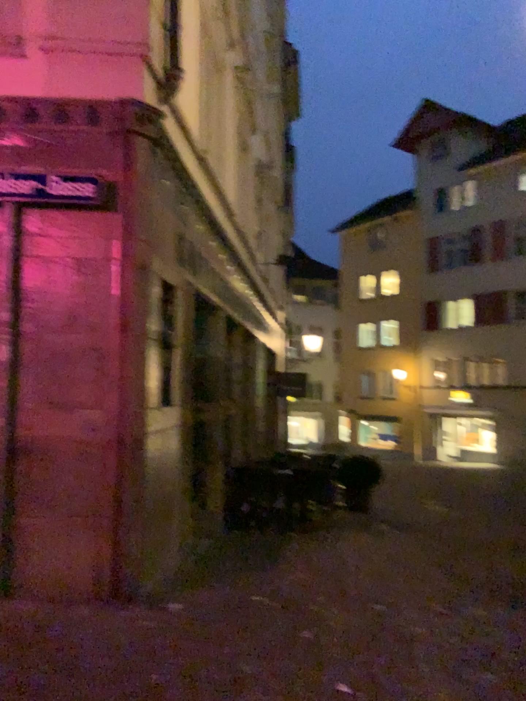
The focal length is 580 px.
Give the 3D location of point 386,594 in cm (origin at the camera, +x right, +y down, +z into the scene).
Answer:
(86, 175, 405)

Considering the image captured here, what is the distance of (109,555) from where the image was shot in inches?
154

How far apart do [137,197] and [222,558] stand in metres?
2.84

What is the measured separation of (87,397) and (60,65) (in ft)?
7.81

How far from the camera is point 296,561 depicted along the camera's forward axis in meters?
4.61

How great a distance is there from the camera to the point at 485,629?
3.62 meters

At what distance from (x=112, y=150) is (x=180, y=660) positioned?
3251 millimetres

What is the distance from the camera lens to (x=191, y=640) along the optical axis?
3193 mm

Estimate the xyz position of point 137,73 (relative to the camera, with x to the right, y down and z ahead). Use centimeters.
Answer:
(-92, -198, 429)

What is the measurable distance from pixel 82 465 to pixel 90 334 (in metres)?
0.90

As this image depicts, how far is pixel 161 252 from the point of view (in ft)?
13.9

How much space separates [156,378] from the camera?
4.10 metres

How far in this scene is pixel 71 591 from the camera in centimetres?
381

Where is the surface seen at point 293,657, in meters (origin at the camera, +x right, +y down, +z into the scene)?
(0.16, 1.63, 3.01)

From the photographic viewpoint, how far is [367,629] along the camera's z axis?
3.60m

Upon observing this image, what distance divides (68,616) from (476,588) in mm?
2762

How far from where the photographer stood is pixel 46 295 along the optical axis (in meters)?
4.00

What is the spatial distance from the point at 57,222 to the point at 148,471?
5.98ft
